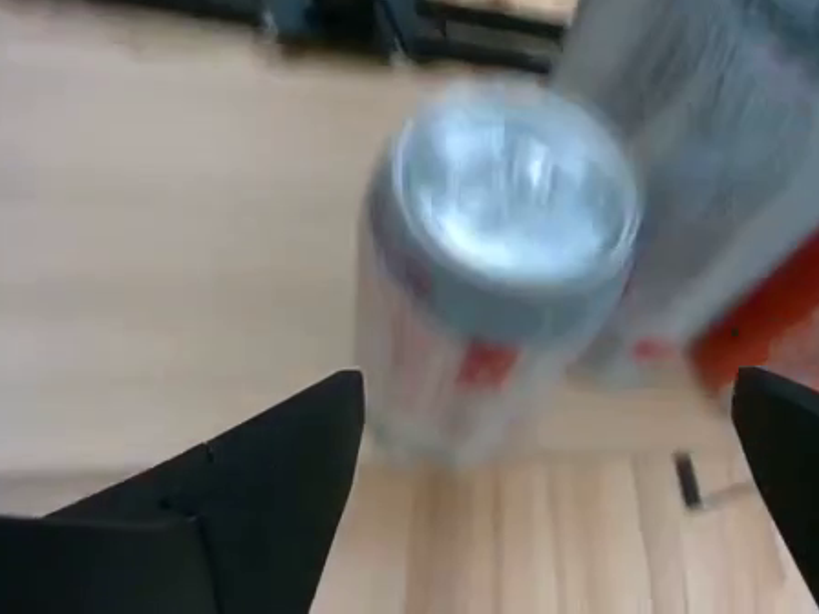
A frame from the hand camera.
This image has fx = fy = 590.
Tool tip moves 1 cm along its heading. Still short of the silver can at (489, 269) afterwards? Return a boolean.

true

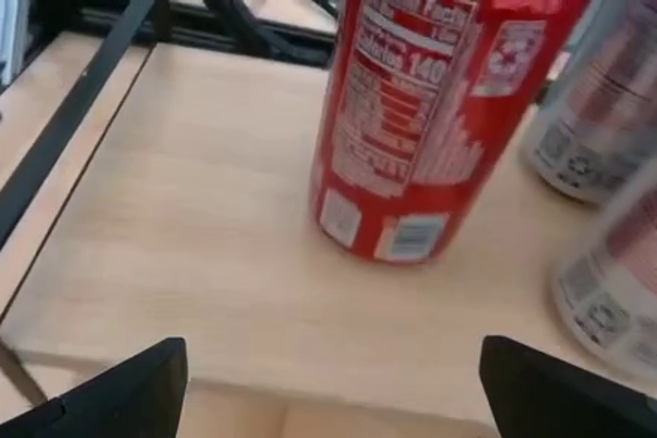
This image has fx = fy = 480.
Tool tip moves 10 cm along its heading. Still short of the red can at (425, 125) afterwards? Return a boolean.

false

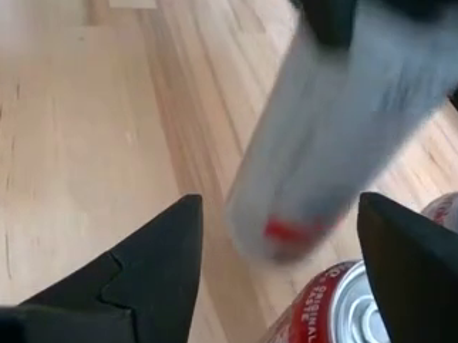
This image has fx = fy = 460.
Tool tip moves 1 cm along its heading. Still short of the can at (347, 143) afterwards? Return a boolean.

true

